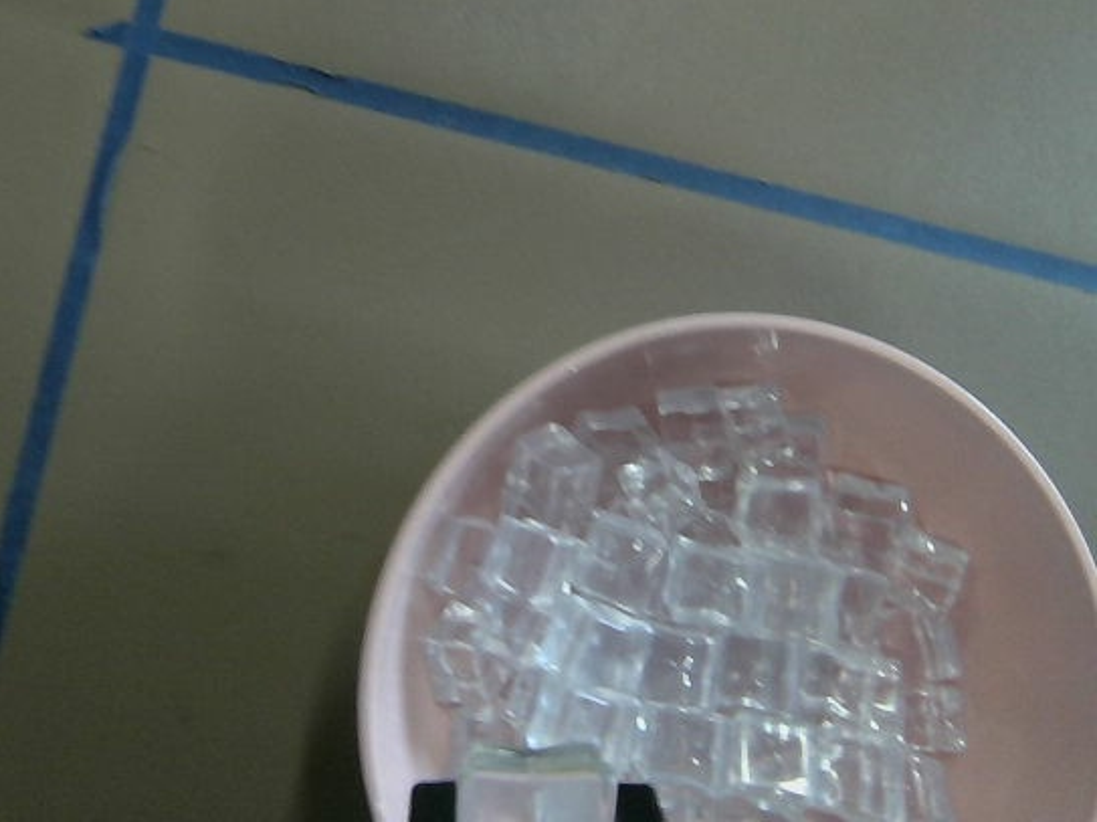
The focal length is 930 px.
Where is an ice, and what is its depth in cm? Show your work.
Pixel: (681, 655)
Edges: (673, 703), (684, 631)
Apparent span = √((684 − 673)² + (703 − 631)²) = 73 px
True span ≈ 2.1 cm
Distance from the camera = focal length × true span / apparent span = 930 × 2.1 / 73 = 26.8 cm
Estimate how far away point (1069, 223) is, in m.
0.353
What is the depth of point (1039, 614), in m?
0.266
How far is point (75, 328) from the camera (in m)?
0.331
